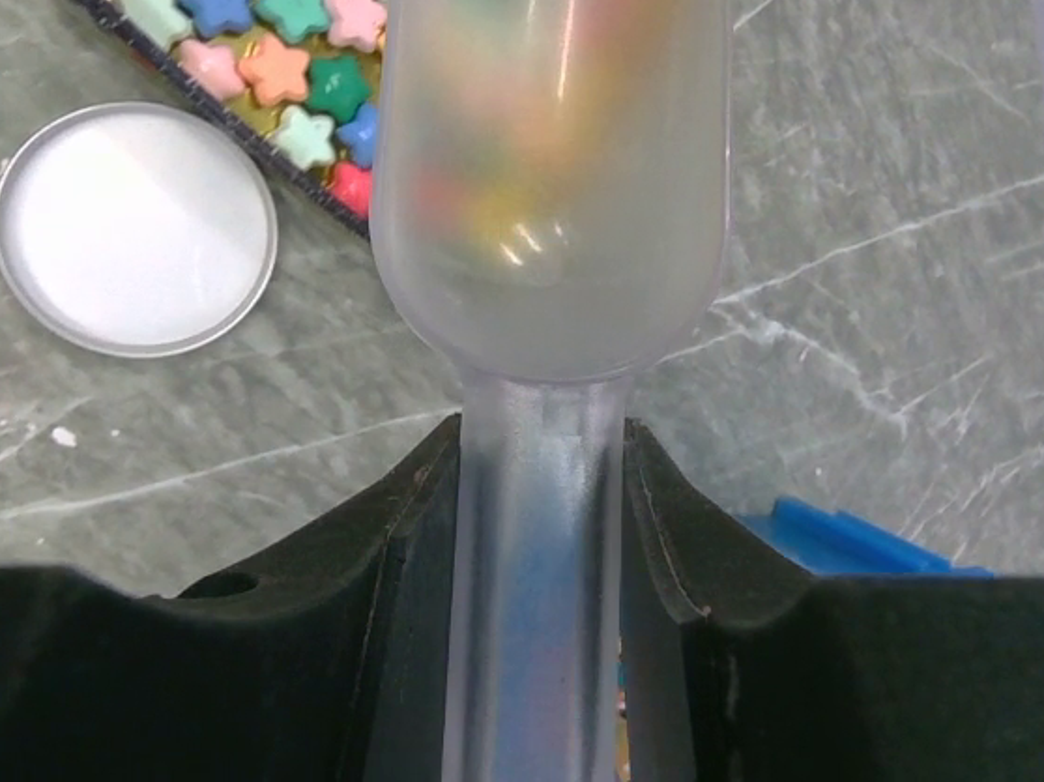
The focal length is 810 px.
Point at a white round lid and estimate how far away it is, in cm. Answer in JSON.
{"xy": [131, 212], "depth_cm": 27.5}
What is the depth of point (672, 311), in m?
0.125
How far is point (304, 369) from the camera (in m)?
0.318
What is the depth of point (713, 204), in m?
0.131
